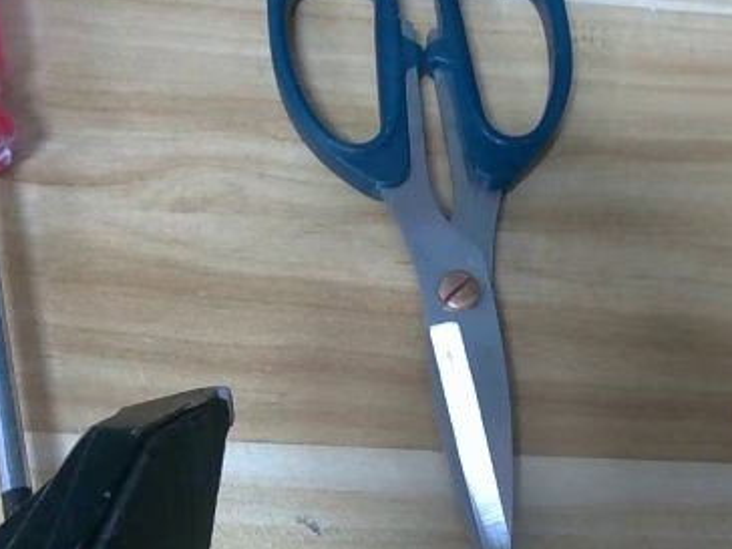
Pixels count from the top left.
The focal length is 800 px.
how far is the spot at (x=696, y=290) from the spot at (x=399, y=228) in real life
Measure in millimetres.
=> 74 millimetres.
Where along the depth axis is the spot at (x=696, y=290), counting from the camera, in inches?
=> 7.4 inches.
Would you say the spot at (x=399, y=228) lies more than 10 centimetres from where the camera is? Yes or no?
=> Yes.
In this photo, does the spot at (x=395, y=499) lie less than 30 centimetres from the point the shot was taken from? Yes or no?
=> Yes.
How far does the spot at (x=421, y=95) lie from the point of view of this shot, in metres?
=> 0.206 metres.
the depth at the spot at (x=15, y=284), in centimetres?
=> 18.9 centimetres.
